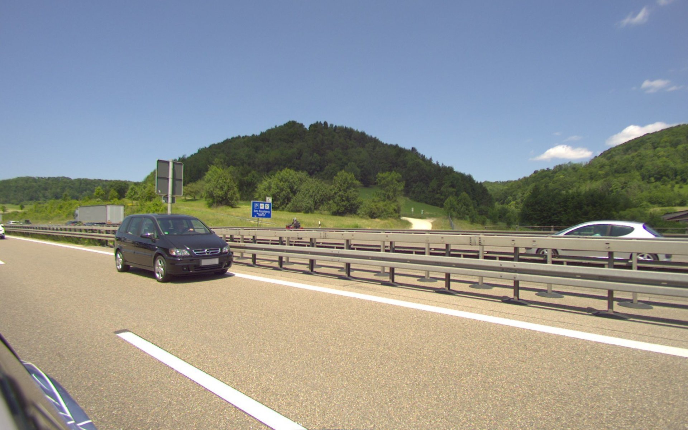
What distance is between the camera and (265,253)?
10523mm

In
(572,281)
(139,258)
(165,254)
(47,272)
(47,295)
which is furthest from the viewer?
(47,272)

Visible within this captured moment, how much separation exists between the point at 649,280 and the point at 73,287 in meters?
10.8

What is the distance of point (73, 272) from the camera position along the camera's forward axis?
10542 millimetres

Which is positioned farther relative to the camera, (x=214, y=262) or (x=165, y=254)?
(x=214, y=262)

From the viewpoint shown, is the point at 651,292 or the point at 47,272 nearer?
the point at 651,292

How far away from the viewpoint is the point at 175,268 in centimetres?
866

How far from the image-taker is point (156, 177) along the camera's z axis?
16.8 metres

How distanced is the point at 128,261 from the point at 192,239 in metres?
2.11

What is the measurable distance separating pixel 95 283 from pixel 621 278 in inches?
408

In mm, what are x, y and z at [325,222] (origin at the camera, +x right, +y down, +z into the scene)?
(-2544, 1574, 66798)

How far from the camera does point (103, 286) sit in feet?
26.6

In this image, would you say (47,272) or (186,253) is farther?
(47,272)

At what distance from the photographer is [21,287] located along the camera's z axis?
8032 millimetres

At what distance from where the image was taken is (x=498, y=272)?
6.26 m

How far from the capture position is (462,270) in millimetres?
6660

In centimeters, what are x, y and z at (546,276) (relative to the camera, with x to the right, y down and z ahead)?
(330, 96, 567)

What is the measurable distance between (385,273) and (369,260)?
1947 mm

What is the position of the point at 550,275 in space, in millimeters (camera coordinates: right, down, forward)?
(3377, 956, 5683)

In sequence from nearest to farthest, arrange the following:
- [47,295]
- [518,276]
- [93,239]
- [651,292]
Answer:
[651,292]
[518,276]
[47,295]
[93,239]

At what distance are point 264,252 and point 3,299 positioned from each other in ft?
18.6

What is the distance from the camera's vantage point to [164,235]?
9593mm

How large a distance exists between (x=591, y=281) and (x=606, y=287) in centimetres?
19
